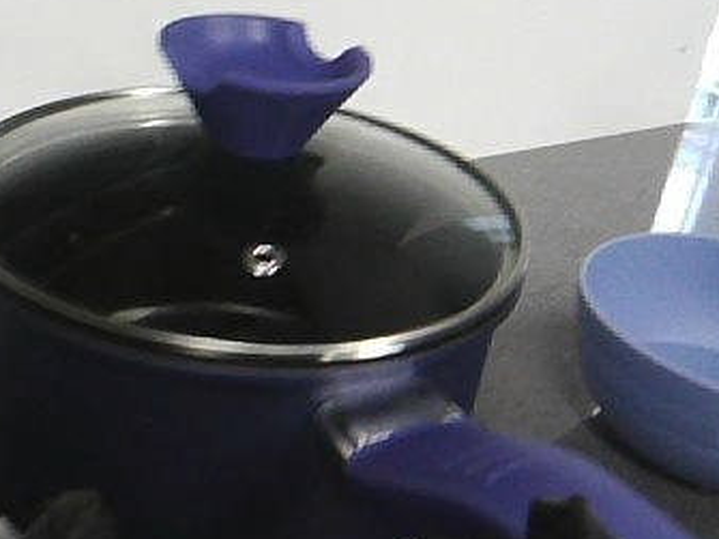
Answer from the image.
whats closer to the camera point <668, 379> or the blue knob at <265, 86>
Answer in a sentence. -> That would be the blue knob at <265, 86>.
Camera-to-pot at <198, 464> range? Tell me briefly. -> Roughly 25.6 cm from the viewpoint.
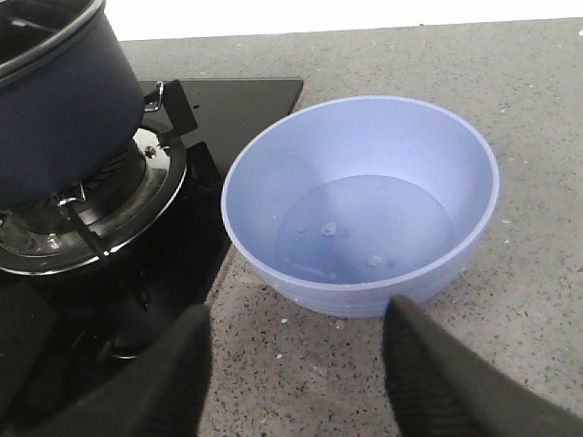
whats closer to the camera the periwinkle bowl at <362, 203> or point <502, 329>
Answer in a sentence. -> That would be point <502, 329>.
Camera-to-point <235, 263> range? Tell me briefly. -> Roughly 32.4 cm from the viewpoint.
